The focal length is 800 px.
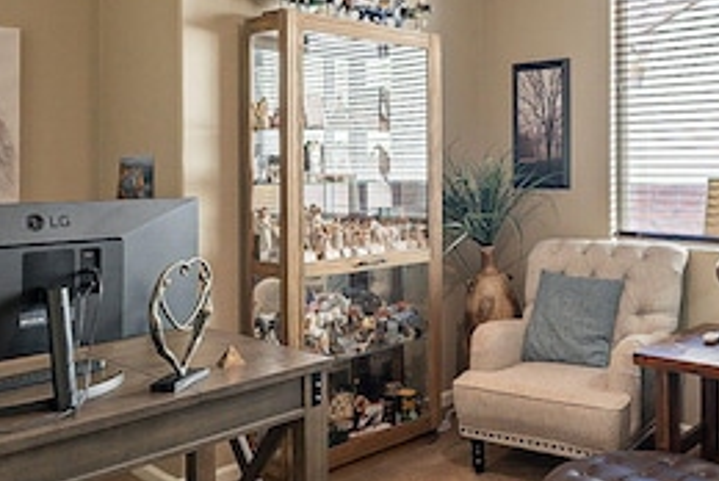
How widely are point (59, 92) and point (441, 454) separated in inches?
99.0

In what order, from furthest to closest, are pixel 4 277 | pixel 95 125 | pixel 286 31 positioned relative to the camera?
pixel 95 125 → pixel 286 31 → pixel 4 277

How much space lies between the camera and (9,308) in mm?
2135

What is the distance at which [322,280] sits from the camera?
3849mm

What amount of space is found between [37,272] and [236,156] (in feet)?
5.56

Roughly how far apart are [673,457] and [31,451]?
6.20 ft

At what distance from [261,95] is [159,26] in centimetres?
54

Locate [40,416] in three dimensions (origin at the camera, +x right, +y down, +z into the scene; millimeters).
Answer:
(-715, 394, 2107)

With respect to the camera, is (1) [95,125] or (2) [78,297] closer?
(2) [78,297]

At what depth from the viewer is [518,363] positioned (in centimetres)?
381

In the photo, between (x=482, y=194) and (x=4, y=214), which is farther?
(x=482, y=194)

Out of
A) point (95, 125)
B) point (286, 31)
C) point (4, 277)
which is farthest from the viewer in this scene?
point (95, 125)

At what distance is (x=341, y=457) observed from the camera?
3.89 metres

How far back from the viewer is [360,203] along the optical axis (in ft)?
13.0

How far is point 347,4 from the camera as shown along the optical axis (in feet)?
12.5

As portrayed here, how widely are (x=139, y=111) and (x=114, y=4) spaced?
59 cm

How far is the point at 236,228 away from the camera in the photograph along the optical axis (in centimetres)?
383

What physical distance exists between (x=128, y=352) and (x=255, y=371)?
524 mm

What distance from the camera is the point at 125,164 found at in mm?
3937

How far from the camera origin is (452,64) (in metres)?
4.60

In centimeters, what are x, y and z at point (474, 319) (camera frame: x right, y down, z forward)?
(63, 40, 421)

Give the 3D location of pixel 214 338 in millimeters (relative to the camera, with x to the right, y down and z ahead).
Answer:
(-459, 316, 2902)
